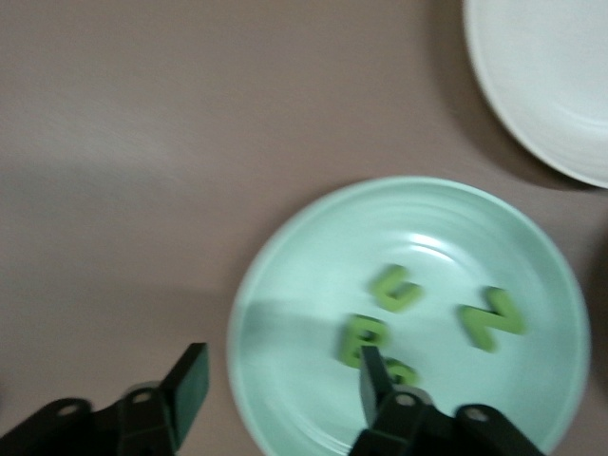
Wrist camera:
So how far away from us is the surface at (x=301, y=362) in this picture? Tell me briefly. About 22.5 centimetres from the camera.
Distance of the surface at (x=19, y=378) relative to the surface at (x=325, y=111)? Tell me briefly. Around 25.8 centimetres.
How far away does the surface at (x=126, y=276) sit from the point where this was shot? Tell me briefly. Approximately 22.9 centimetres.
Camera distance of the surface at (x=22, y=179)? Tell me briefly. Roughly 22.3 centimetres.
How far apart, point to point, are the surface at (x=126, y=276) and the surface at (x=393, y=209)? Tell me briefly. Roughly 16.8 centimetres in a straight line.
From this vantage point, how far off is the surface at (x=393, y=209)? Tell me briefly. Depth: 21.1 centimetres.
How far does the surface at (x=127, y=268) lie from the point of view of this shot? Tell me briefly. Somewhere near 22.8 centimetres.
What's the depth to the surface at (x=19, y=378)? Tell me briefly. About 23.5 centimetres.
